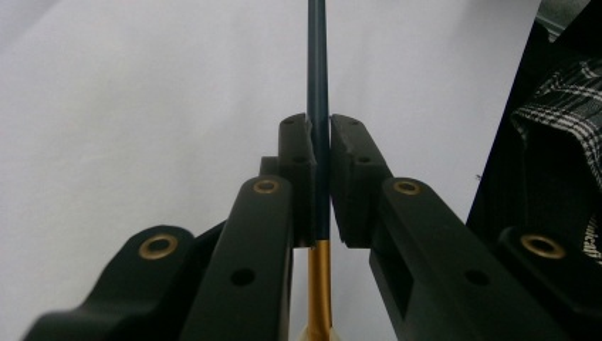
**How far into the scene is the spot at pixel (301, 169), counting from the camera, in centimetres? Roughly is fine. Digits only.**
9

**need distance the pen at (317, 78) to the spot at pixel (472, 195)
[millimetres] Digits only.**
124

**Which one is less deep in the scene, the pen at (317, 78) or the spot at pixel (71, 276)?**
pen at (317, 78)

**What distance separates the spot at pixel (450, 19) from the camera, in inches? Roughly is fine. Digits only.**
9

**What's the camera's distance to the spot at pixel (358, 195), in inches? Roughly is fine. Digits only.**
3

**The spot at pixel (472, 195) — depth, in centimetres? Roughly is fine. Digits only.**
18

